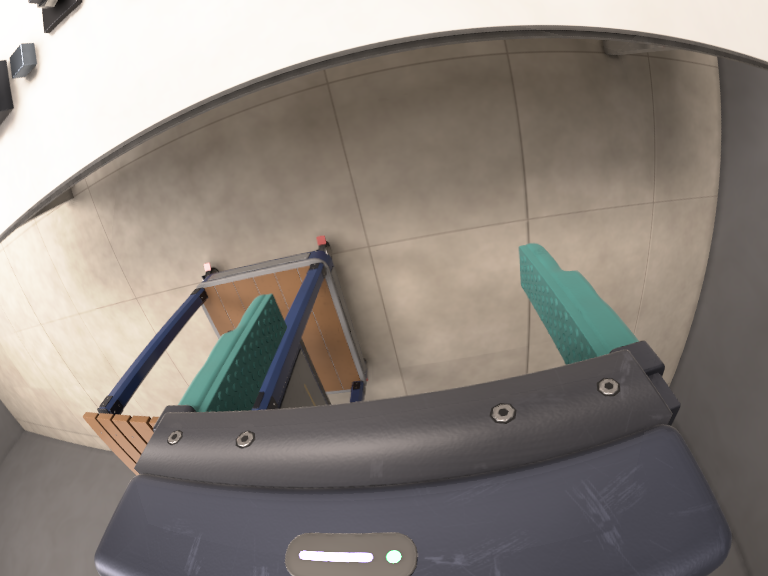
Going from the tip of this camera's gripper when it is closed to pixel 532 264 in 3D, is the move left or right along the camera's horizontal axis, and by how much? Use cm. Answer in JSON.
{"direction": "right", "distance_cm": 5.1}

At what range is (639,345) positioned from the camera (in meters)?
0.071

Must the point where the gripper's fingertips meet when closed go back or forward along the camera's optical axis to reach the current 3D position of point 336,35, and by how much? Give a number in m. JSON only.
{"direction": "forward", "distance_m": 0.186}

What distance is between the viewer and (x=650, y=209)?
112.9cm

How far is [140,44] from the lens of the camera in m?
0.324

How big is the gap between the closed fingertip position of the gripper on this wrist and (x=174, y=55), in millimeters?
468

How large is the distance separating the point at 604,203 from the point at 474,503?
4.682ft

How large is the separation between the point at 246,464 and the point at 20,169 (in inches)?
32.91

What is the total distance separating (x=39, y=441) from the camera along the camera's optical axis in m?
2.442

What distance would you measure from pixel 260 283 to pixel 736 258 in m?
2.044

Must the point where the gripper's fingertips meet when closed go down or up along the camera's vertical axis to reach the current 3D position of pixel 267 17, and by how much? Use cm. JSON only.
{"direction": "up", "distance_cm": 33.5}

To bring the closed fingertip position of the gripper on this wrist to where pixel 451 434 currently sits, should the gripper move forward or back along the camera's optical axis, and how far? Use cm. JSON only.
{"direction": "back", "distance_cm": 9.8}

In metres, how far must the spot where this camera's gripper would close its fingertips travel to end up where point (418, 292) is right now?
1.214

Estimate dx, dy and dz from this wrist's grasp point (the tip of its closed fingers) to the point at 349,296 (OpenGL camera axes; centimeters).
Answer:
(-14.2, -3.3, -122.7)

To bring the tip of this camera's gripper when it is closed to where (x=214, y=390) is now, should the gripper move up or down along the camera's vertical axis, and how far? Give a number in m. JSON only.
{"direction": "down", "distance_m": 0.033}

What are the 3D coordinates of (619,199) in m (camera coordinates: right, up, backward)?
(0.925, 0.347, -1.124)

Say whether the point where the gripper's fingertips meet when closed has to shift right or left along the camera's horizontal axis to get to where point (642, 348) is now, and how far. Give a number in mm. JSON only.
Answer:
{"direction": "right", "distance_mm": 60}

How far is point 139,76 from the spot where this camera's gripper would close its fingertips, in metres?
0.508

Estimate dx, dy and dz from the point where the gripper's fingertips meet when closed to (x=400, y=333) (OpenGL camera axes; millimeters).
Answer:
(64, -191, -1308)

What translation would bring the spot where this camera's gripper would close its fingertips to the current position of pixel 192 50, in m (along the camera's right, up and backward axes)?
(-0.259, 0.316, -0.186)
